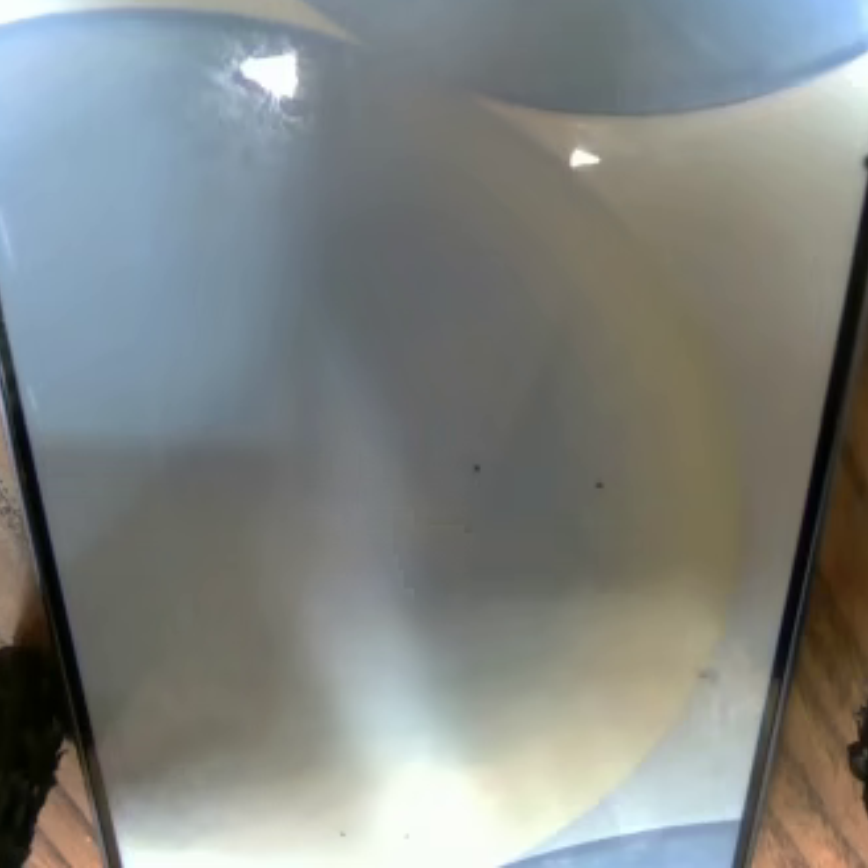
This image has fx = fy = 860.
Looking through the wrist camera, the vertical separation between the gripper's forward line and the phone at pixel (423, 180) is 56 millimetres up.
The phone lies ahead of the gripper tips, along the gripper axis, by 6 millimetres.
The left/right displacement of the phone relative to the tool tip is 4 millimetres left.
